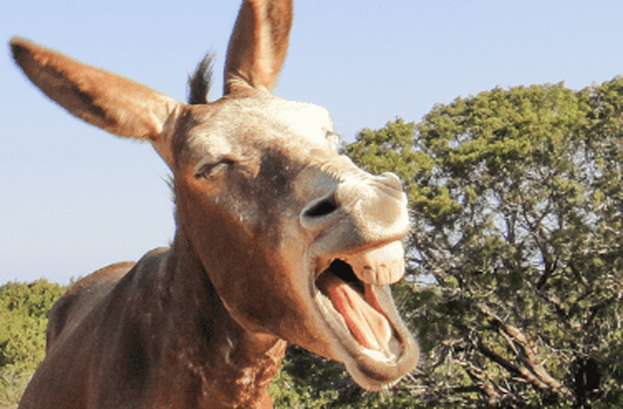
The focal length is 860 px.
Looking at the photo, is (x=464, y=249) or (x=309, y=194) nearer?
(x=309, y=194)

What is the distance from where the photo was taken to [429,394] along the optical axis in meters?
10.7

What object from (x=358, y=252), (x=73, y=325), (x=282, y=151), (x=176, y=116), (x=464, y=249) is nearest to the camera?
(x=358, y=252)

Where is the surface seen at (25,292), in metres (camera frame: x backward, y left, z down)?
(-25.62, 8.69, 2.65)

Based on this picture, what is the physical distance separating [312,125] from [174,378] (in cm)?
83

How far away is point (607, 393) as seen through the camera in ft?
34.2

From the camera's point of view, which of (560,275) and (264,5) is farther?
(560,275)

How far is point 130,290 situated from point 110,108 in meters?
0.80

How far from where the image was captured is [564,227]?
10290 mm

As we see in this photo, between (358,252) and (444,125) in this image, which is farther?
(444,125)

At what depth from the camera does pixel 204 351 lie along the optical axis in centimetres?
242

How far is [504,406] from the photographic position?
10773 mm

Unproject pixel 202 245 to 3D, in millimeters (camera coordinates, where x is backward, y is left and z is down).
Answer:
(-2336, 295, 112)

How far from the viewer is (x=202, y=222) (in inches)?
90.6

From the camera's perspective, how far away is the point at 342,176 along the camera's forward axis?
1.95 meters

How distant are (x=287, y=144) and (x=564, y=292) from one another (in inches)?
350

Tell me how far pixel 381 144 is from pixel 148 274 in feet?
26.0

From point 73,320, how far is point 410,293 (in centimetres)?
611

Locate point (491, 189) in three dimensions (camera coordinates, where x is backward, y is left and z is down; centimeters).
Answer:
(-1051, -212, -16)

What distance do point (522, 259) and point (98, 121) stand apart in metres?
8.51

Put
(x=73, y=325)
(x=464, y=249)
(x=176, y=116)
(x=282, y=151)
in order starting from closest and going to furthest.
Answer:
(x=282, y=151) → (x=176, y=116) → (x=73, y=325) → (x=464, y=249)

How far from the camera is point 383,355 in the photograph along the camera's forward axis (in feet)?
6.09

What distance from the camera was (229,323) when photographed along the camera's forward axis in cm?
236
